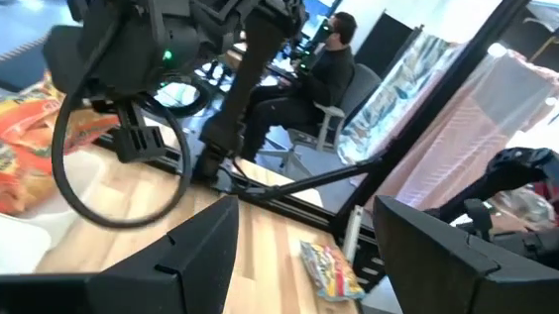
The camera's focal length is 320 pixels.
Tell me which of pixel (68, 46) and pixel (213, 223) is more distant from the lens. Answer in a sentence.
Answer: Between pixel (68, 46) and pixel (213, 223), the greater distance from the camera belongs to pixel (68, 46).
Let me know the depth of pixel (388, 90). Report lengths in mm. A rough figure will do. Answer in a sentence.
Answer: The camera sees pixel (388, 90) at a depth of 4432 millimetres.
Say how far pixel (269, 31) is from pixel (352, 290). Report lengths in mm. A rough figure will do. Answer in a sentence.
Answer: The estimated distance from pixel (352, 290) to pixel (269, 31) is 511 millimetres.
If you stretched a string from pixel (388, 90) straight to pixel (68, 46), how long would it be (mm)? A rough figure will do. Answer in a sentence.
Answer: Measured in 3D, the distance from pixel (388, 90) to pixel (68, 46) is 4582 millimetres.
